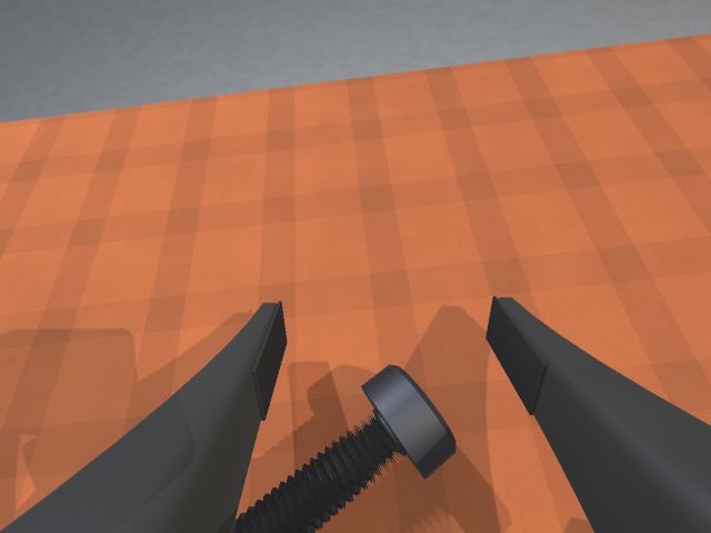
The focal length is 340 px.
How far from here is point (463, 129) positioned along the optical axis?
0.575 ft

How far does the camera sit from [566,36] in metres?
1.58

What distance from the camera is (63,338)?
5.43 inches

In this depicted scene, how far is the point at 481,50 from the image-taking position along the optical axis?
5.185ft

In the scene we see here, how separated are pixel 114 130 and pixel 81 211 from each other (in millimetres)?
58

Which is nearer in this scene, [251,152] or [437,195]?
[437,195]

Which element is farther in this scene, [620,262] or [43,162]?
[43,162]

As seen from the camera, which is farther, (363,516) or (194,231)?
(194,231)

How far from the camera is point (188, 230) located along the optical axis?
0.519 ft

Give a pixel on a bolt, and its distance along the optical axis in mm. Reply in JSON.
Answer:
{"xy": [357, 459], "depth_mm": 93}

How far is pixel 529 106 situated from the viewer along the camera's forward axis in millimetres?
179

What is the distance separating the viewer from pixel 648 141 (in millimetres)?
162

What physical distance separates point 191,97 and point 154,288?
1.78 m

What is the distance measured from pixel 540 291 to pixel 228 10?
244.9cm

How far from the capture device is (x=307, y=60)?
1645 millimetres

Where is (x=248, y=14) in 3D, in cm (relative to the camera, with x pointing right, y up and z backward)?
(-60.0, 140.8, -188.1)

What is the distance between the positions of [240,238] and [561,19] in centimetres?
218.8

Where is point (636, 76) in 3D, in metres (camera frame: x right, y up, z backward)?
(0.154, 0.104, -0.184)
